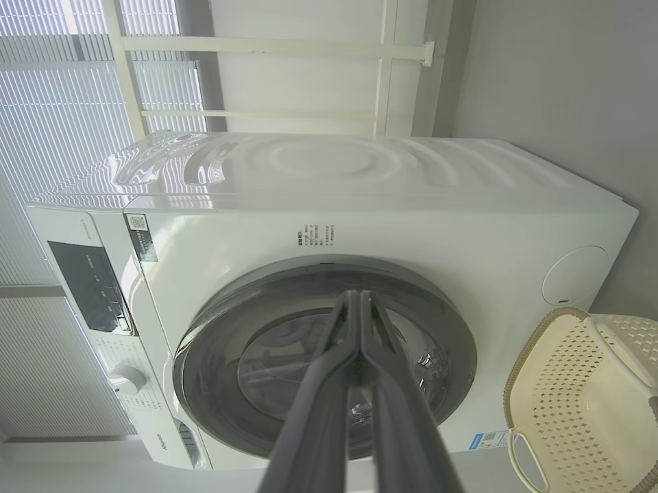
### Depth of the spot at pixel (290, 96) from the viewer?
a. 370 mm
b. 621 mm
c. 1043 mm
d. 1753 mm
c.

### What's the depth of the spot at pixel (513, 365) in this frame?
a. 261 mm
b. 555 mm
b.

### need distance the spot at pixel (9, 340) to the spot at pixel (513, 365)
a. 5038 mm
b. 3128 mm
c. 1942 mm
c.

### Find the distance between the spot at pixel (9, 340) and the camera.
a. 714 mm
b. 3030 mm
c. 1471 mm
c.

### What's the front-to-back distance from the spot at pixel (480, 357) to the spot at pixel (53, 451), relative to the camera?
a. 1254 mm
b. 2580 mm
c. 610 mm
a.

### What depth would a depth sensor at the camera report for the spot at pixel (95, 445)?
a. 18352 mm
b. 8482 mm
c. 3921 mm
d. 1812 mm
d.

